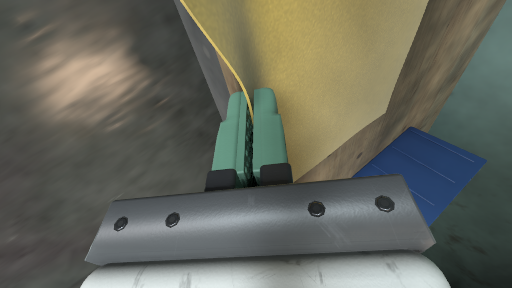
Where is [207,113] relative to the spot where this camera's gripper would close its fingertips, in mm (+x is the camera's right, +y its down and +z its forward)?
(-97, -44, 306)

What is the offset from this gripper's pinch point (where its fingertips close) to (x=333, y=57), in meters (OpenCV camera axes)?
(0.060, -0.051, 0.042)

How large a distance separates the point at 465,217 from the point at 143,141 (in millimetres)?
970

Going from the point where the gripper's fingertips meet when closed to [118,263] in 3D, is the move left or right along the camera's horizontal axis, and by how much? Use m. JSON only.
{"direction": "left", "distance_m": 0.041}

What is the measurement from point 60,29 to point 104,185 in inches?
9.91

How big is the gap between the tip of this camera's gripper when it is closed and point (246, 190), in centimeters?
6.9

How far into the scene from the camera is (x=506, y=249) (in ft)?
2.166

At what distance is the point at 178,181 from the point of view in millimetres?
492

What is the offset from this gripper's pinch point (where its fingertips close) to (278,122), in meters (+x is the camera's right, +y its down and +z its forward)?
(0.009, 0.008, -0.035)

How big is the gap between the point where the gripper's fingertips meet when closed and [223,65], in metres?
0.036

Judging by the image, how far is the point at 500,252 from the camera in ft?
2.237

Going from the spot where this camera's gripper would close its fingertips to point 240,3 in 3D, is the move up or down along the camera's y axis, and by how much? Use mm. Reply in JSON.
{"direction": "up", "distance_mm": 48}

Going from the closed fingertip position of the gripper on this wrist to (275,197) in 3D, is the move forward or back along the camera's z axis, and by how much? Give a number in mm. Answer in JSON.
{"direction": "back", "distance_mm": 65}

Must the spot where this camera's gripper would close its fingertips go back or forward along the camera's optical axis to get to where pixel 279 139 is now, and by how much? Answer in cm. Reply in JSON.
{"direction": "back", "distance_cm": 4.2}

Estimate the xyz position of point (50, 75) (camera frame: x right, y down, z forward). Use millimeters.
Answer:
(-251, -84, 268)

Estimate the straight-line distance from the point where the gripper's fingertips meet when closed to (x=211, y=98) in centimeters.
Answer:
31.3

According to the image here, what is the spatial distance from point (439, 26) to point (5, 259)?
2.345 feet

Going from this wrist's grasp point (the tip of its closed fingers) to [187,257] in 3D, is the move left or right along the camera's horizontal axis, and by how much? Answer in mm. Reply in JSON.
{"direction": "left", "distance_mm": 20}

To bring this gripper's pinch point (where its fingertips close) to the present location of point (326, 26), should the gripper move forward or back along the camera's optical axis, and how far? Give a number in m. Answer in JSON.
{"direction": "forward", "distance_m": 0.019}

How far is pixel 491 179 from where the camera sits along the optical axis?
0.585 meters
